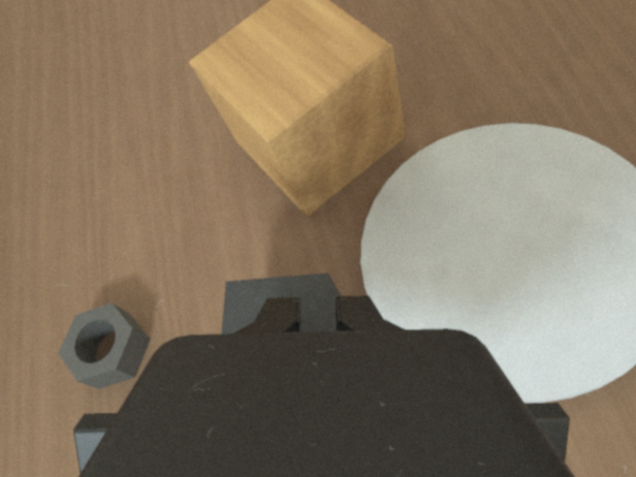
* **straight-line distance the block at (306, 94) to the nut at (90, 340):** 12.2 cm
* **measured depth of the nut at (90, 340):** 20.8 cm
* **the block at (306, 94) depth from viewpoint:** 17.7 cm
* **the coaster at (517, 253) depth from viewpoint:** 18.7 cm
